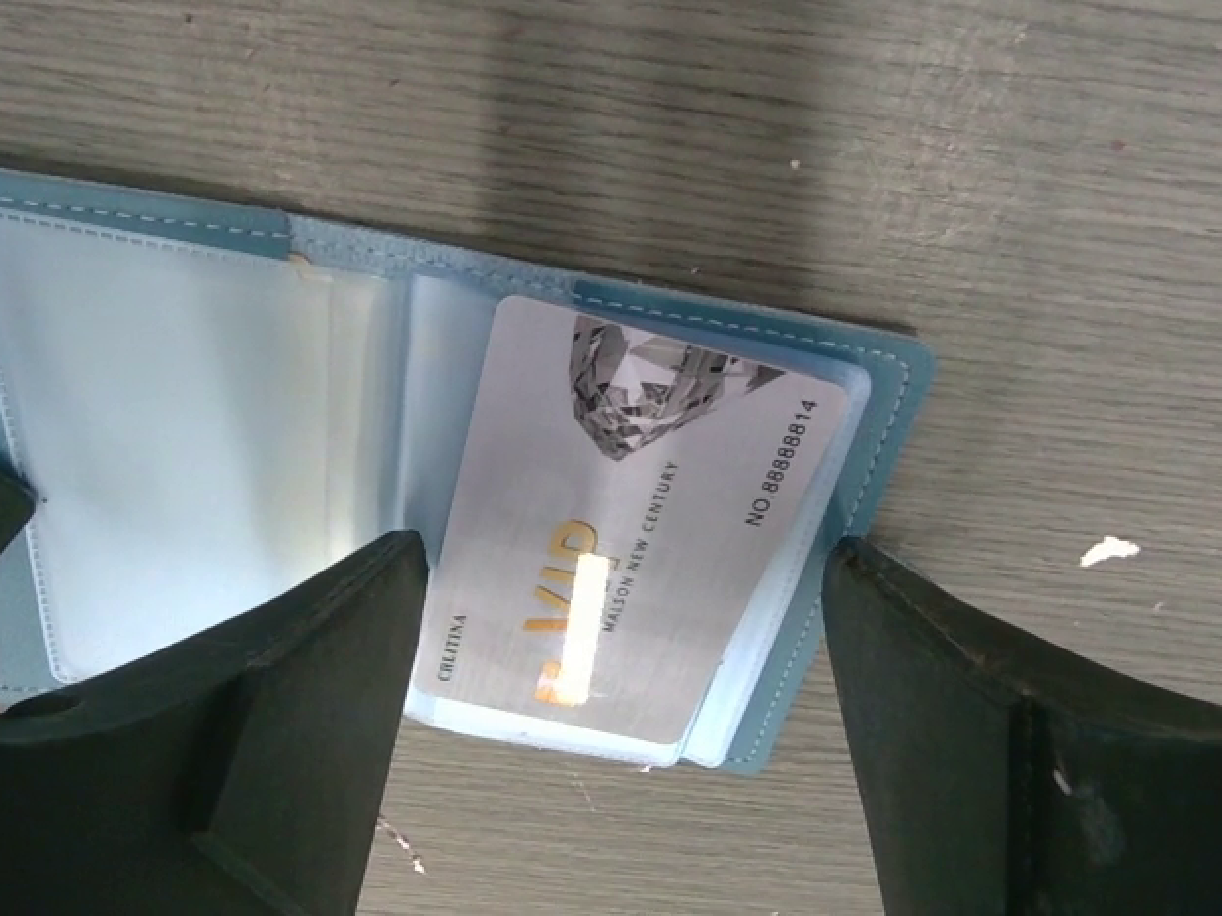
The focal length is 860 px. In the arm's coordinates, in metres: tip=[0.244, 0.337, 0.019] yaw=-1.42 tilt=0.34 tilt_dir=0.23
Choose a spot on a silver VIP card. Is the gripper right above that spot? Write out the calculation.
Silver VIP card: at (648, 441)
Where the gripper would land: (618, 556)
Gap right in the image ≈ 0.005 m
Gap up in the image ≈ 0.024 m
Image right, in the arm's axes = (cos(yaw), sin(yaw)) = (cos(-1.42), sin(-1.42)) = (0.150, -0.989)
Image up, in the arm's axes = (-sin(yaw), cos(yaw)) = (0.989, 0.150)
Move = gap right · image right + gap up · image up = 0.005 · (0.150, -0.989) + 0.024 · (0.989, 0.150) = (0.024, -0.001) m
New position = tip + move = (0.244, 0.337) + (0.024, -0.001) = (0.268, 0.336) m
Length of the move = √(0.024² + (-0.001)²) = 0.024 m
Lined up (within 0.02 m)? 0.024 ≥ 0.02, so no
